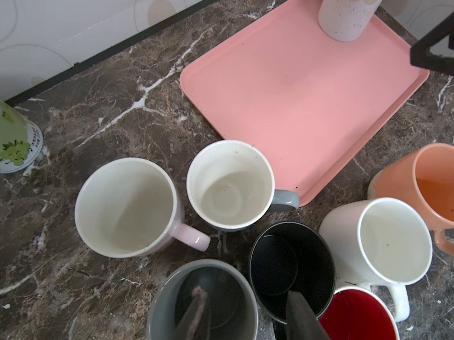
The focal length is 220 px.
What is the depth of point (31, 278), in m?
0.248
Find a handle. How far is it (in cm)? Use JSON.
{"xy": [286, 200], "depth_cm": 21.5}
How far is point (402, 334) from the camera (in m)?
0.275
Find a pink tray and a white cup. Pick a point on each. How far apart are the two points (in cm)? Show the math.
Pink tray: pixel (299, 93), depth ≈ 35.5 cm
White cup: pixel (107, 217), depth ≈ 20.5 cm
Difference across the image ≈ 27.6 cm
Depth difference = 35.5 - 20.5 = 15.0 cm
Total distance = √(difference across the image² + depth difference²) = √(27.6² + 15.0²) = 31.4 cm
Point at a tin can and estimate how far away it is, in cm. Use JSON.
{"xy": [9, 144], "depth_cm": 25.0}
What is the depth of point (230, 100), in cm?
33.7
